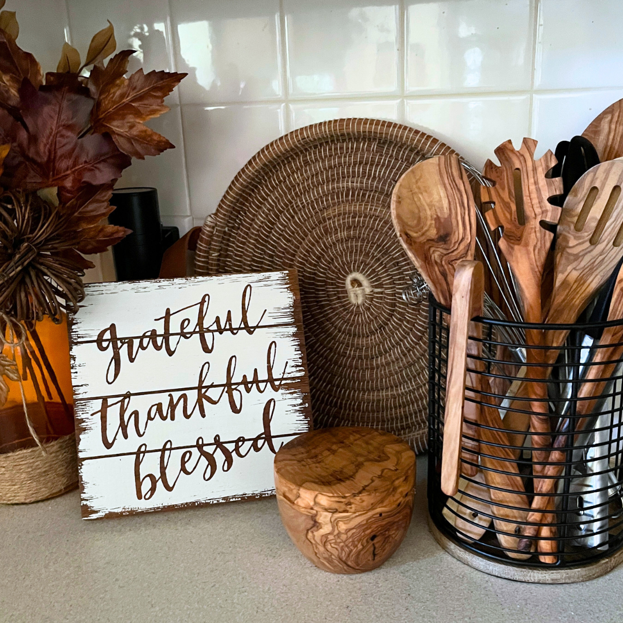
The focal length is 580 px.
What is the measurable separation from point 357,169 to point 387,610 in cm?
46

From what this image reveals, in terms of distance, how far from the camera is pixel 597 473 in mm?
490

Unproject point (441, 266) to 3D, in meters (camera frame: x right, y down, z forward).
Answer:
(0.11, -0.04, 0.51)

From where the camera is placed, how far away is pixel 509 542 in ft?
1.74

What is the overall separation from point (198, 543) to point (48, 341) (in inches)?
11.5

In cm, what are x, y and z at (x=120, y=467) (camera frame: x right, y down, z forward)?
(-21, 17, 63)

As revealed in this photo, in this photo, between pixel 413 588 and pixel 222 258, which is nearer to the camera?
pixel 413 588

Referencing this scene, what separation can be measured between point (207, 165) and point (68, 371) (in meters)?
0.32

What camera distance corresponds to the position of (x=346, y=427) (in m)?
0.63

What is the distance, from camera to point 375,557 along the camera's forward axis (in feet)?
1.71

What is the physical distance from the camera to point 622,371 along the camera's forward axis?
1.72 feet

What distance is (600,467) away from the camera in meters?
0.54

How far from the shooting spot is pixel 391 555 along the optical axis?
55cm

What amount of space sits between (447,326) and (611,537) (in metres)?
0.25

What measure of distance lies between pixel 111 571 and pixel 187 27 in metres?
0.63

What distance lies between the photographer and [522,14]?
2.15 ft

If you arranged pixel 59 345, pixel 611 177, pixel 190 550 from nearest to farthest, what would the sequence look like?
pixel 611 177, pixel 190 550, pixel 59 345

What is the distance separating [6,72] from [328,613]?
59 cm

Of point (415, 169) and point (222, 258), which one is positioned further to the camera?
point (222, 258)

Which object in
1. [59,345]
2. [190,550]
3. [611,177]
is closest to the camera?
[611,177]

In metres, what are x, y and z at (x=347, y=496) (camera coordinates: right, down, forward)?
(0.03, 0.16, 0.49)

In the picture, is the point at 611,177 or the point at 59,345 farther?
the point at 59,345

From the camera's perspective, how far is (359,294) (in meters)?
0.70
